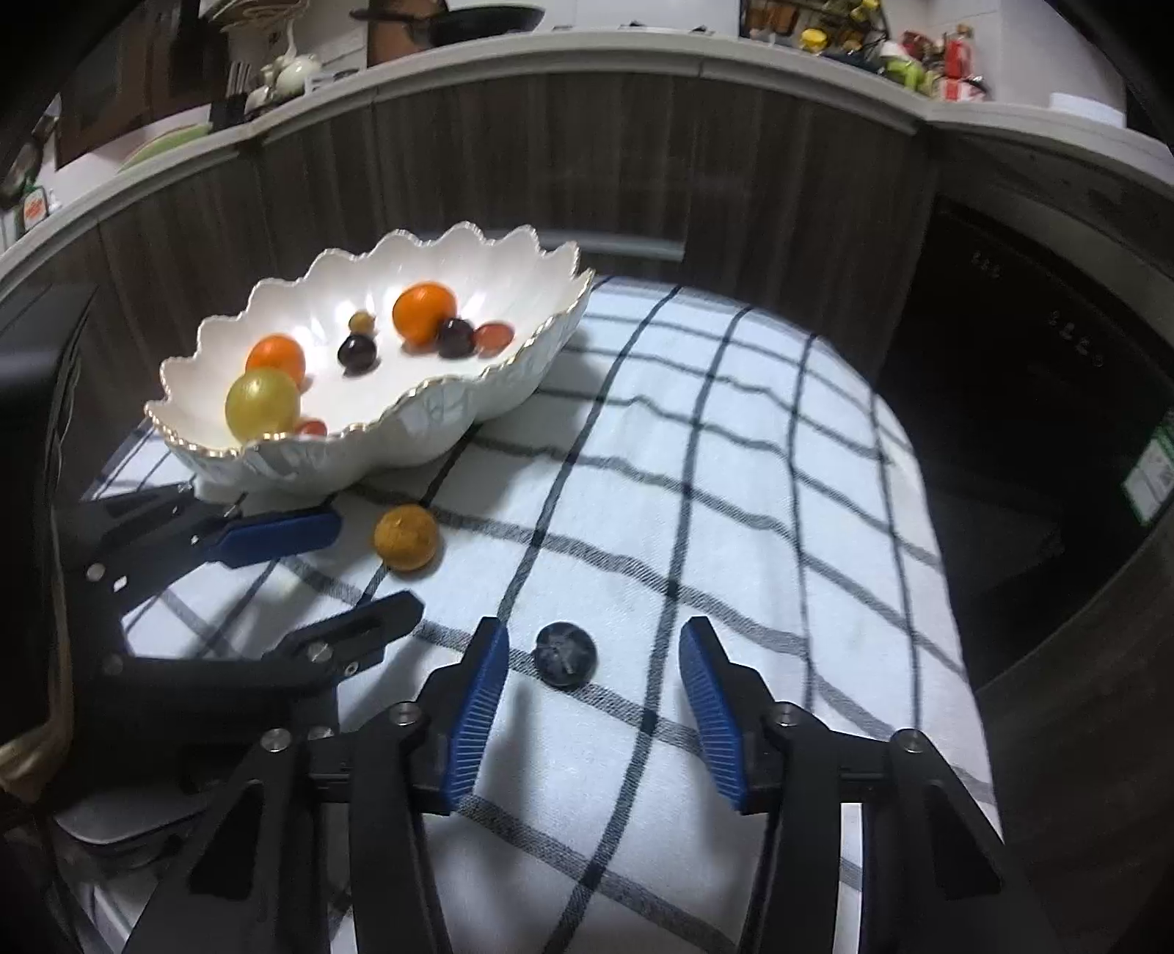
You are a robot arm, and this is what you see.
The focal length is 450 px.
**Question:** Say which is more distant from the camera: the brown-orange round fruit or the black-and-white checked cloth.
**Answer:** black-and-white checked cloth

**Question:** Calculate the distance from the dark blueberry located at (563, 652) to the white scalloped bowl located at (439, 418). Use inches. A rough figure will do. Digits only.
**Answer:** 4

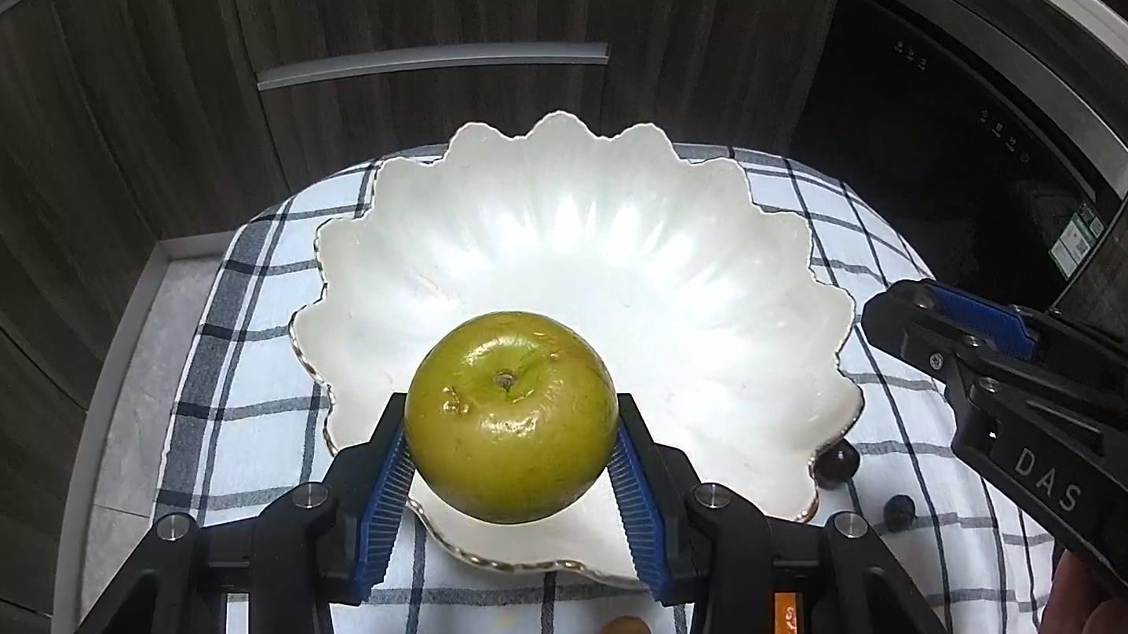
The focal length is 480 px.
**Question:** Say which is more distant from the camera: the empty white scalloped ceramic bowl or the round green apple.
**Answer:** empty white scalloped ceramic bowl

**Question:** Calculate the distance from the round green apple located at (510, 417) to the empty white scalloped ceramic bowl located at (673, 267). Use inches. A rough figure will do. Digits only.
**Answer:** 10

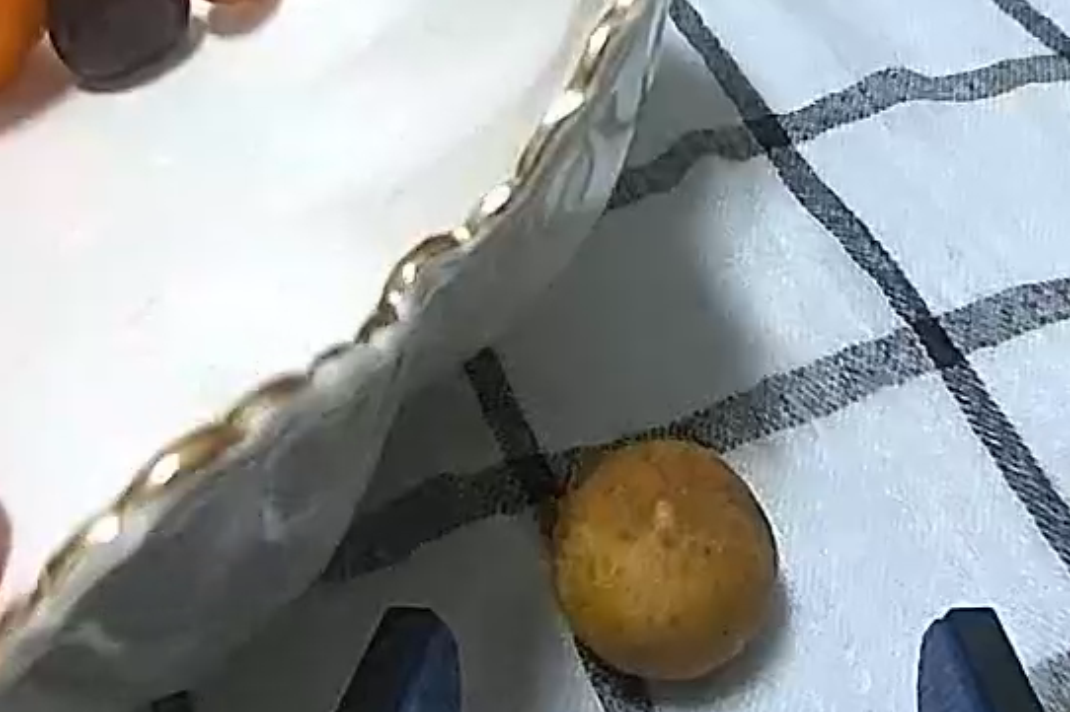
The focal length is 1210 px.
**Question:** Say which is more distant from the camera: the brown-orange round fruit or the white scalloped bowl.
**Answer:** white scalloped bowl

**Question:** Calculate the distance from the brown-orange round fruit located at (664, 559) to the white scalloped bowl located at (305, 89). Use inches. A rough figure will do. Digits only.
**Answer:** 5

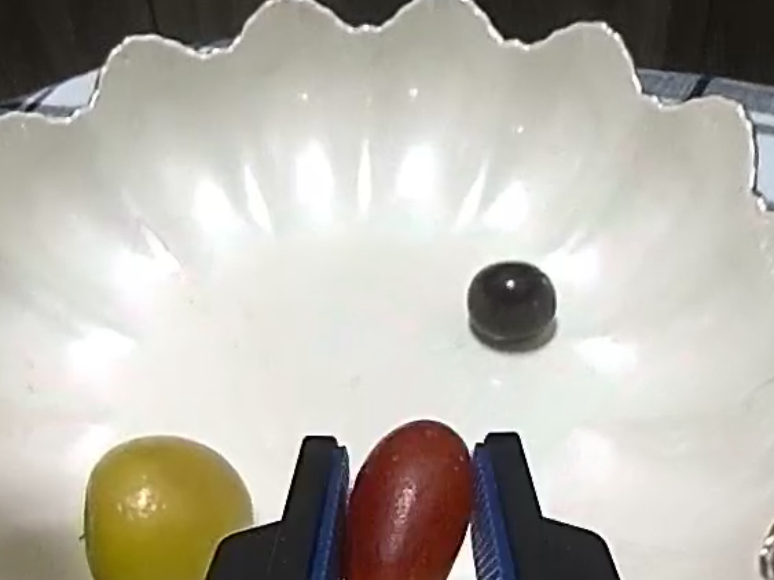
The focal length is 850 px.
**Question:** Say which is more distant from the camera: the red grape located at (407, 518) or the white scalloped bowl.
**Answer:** white scalloped bowl

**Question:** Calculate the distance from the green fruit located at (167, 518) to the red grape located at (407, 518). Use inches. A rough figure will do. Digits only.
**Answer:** 4

